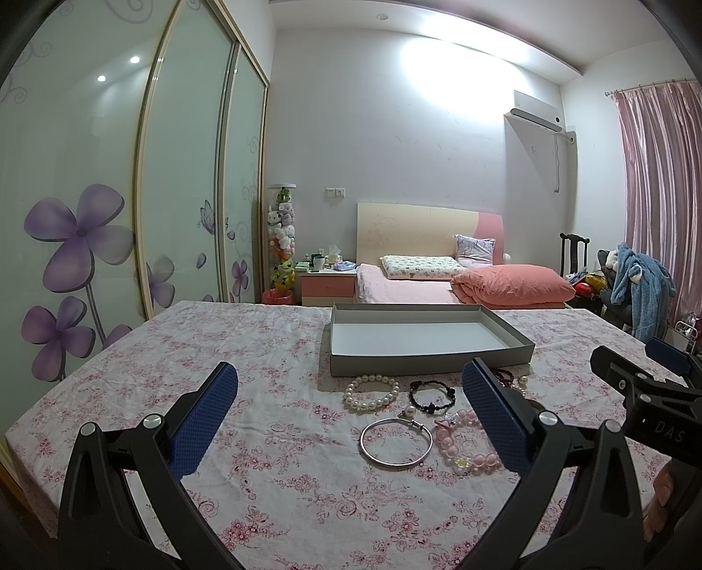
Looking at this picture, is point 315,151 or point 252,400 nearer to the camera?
point 252,400

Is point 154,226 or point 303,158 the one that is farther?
point 303,158

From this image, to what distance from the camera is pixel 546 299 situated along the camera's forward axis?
1.263 meters

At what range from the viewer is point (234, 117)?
1496 mm

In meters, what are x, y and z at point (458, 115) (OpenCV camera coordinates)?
(1.092, -1.708, 2.189)

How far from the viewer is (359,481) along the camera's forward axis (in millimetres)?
188

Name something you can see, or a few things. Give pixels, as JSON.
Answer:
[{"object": "dark red bead strand", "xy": [505, 377]}, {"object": "silver bangle", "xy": [396, 442]}, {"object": "pink bead bracelet", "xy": [465, 443]}]

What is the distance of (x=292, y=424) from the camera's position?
256 millimetres

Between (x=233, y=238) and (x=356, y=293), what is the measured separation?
1.025 metres

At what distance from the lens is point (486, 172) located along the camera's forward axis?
2.335 meters

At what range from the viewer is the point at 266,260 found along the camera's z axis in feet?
8.124

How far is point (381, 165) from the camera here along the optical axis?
2.308 meters

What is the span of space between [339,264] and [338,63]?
6.729 ft

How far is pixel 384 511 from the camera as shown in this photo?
157 millimetres

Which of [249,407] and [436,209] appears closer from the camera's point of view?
[249,407]

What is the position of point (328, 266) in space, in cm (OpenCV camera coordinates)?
(-18.0, -15.8, 229.7)

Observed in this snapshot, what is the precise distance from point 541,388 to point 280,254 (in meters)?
2.211

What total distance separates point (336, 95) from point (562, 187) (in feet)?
9.142
